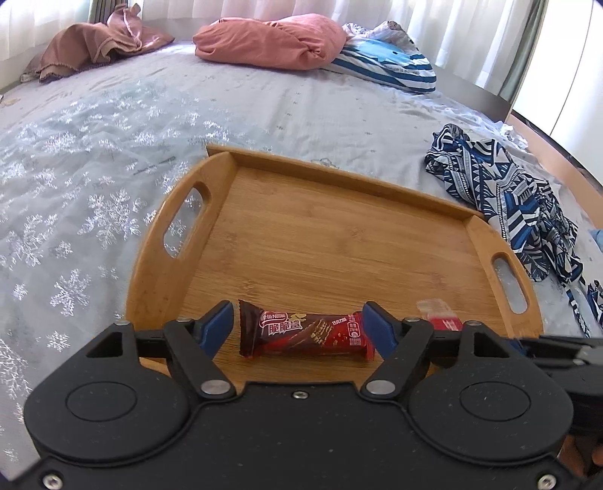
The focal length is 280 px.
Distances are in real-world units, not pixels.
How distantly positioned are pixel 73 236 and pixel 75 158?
0.148m

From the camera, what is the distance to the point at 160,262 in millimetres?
174

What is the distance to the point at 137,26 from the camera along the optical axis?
2.792 ft

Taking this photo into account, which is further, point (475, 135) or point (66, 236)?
point (475, 135)

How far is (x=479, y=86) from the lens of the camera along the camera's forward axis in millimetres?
1203

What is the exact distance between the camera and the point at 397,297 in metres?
0.225

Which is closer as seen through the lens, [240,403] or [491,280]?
[240,403]

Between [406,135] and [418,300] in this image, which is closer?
[418,300]

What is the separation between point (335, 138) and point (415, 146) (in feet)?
0.615

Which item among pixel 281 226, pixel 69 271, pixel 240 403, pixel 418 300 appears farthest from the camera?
pixel 281 226

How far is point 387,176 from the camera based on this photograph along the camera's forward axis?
0.386m

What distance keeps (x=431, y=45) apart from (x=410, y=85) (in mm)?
488

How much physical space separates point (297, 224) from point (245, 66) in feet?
2.366

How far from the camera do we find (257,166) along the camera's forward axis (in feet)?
1.011

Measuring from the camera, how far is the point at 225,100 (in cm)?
48.9

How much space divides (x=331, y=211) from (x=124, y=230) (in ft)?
0.654

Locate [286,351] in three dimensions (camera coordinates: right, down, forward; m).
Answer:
(-0.008, 0.070, 0.163)

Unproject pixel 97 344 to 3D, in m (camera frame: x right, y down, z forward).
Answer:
(-0.067, 0.035, 0.070)

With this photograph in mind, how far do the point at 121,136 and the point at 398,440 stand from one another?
421 mm

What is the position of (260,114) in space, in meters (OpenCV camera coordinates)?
(-0.069, -0.218, 0.460)

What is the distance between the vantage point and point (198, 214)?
0.775 ft

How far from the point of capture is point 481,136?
0.785 m

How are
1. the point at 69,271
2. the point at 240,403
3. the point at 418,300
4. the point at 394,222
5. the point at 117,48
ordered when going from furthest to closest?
the point at 117,48, the point at 394,222, the point at 418,300, the point at 69,271, the point at 240,403
